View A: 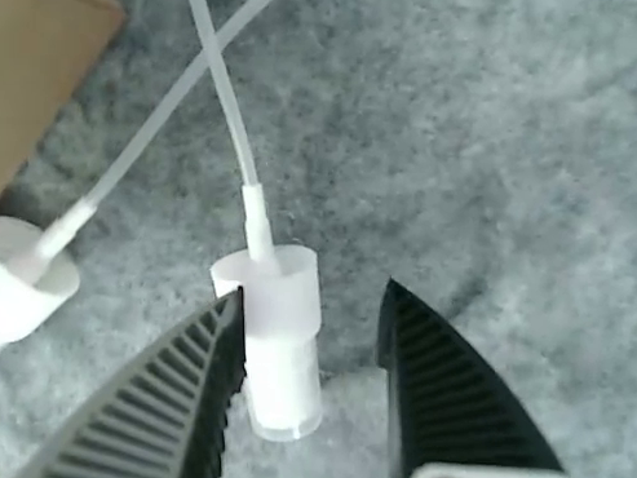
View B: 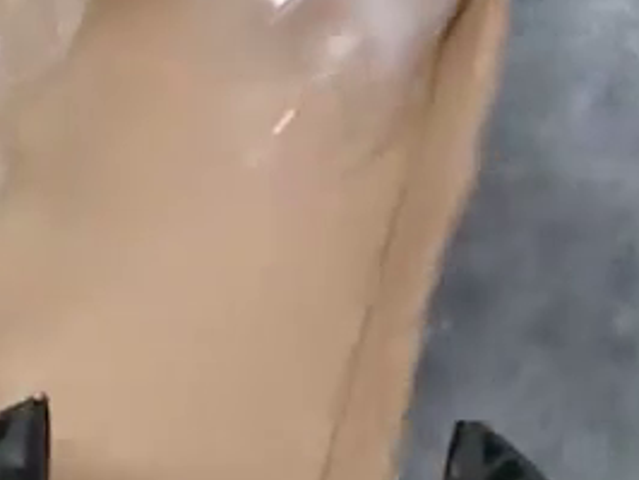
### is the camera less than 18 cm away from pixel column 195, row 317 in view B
No

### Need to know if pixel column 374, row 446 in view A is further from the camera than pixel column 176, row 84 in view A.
Yes

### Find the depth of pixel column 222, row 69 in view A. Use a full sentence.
The camera is separated from pixel column 222, row 69 in view A by 12.0 cm.

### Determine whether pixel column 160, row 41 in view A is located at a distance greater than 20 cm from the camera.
No

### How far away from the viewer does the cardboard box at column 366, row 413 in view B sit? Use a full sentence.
In camera coordinates, the cardboard box at column 366, row 413 in view B has a depth of 21.3 cm.

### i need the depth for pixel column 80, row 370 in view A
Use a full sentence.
The scene depth at pixel column 80, row 370 in view A is 14.3 cm.

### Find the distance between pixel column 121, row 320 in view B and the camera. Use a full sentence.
The range from the camera to pixel column 121, row 320 in view B is 24.3 cm.

